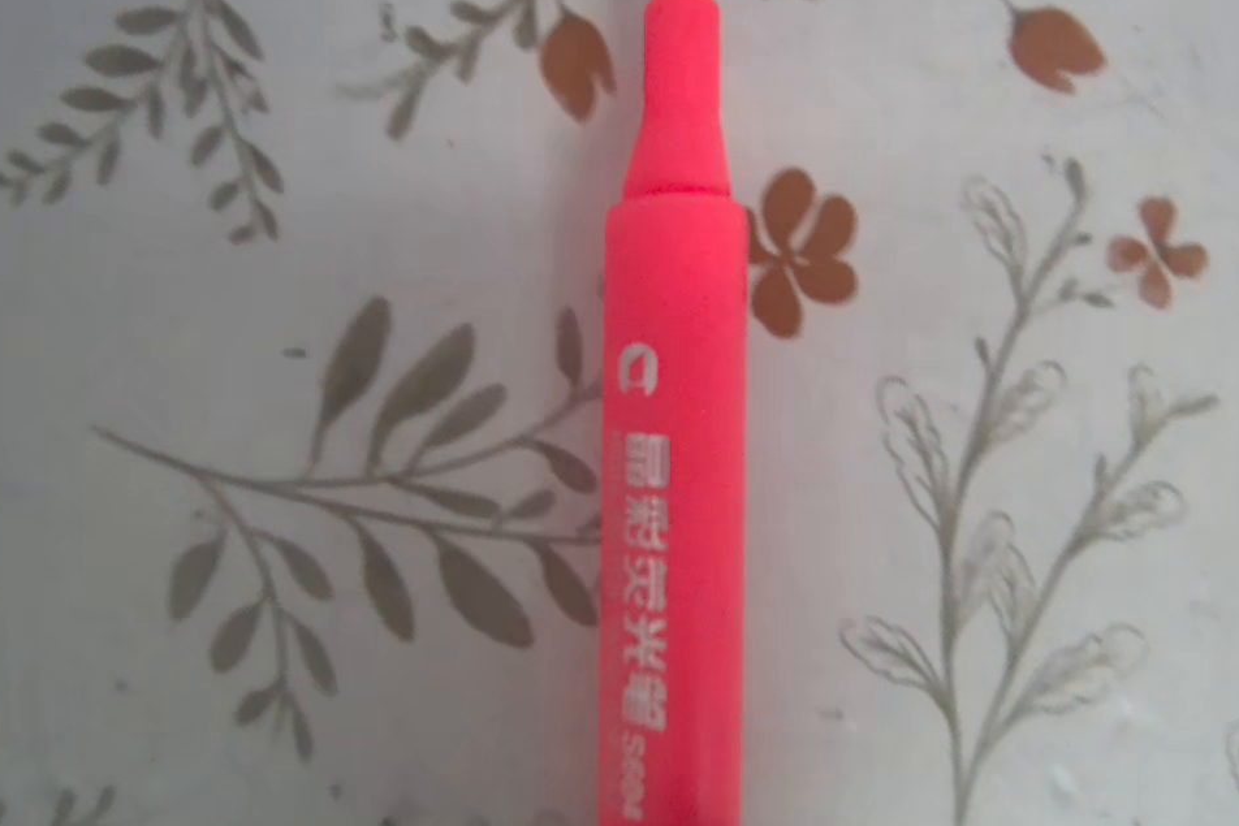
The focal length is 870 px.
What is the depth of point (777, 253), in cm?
10.1
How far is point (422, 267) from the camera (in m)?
0.097
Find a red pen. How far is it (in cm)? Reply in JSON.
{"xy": [669, 639], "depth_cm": 8.6}
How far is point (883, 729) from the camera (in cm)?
10.5
